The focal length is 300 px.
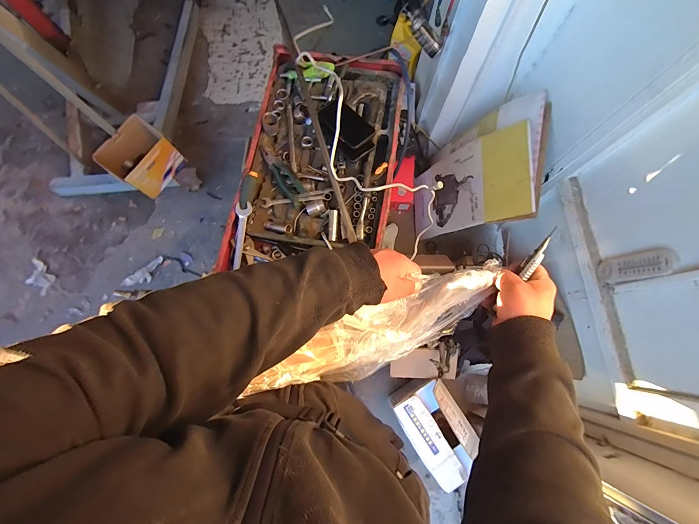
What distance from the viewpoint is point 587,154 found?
0.951 metres

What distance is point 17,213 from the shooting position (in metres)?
1.457

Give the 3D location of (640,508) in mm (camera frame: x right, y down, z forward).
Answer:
(590, 500, 609)

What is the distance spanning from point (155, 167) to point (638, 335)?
1847 millimetres

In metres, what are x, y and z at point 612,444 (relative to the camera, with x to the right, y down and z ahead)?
(0.791, 0.549, 0.905)

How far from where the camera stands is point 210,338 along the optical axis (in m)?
0.300

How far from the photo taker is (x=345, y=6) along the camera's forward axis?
6.261 ft

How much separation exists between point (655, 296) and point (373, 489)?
37.24 inches

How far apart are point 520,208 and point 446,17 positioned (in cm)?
72.1

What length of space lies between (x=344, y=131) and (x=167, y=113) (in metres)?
1.226

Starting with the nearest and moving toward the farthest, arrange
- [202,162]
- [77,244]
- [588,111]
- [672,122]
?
[672,122] < [588,111] < [77,244] < [202,162]

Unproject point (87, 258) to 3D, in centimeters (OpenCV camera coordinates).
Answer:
(-131.0, -1.9, 150.4)

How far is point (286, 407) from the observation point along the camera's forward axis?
37.5 centimetres

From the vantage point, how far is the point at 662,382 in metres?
0.799

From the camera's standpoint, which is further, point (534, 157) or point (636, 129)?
point (534, 157)

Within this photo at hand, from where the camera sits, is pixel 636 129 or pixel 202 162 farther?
pixel 202 162

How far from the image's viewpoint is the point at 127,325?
27.0 cm

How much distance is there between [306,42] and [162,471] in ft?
7.250

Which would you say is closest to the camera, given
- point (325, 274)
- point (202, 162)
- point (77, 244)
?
point (325, 274)

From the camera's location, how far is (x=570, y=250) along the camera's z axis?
1076 millimetres

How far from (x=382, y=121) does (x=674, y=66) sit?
0.664m

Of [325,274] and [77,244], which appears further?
[77,244]

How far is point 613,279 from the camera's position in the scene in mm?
894
